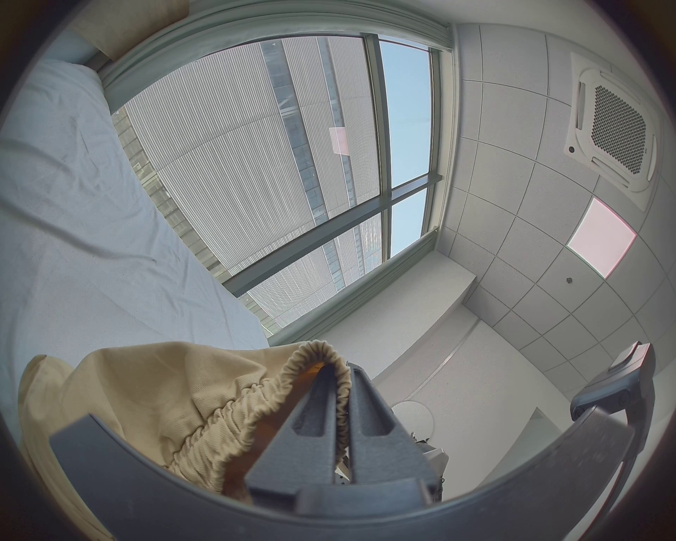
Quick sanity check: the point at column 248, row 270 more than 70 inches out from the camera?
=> no
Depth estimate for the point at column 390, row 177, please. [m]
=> 1.591 meters
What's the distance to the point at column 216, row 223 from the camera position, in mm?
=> 988 millimeters
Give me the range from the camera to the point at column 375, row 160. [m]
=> 1.455 meters
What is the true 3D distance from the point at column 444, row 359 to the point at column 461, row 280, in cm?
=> 114.1 centimeters
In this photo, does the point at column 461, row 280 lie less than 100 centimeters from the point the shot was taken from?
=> no
